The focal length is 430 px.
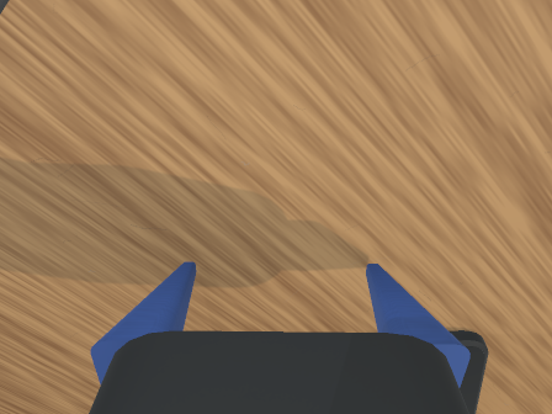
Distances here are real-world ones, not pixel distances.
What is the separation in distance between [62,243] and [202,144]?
7.6 cm

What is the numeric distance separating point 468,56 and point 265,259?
0.101 meters

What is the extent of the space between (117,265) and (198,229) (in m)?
0.041

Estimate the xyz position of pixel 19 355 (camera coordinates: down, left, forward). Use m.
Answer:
(0.074, 0.129, 0.217)

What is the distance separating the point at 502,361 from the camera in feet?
0.660

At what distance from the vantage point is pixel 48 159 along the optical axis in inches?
5.95

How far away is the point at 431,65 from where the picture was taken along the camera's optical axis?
0.126 m

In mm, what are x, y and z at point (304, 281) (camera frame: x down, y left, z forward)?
(31, -12, 178)

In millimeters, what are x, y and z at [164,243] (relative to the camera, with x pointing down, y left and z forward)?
(14, 44, 170)

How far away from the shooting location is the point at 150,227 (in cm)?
16.6

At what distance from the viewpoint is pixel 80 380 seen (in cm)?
22.6

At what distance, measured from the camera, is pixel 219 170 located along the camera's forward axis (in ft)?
0.493

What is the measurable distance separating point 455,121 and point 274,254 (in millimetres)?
82

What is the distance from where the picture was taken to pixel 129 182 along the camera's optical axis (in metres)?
0.155

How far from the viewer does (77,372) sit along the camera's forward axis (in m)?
0.223

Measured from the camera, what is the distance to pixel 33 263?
18.0 centimetres
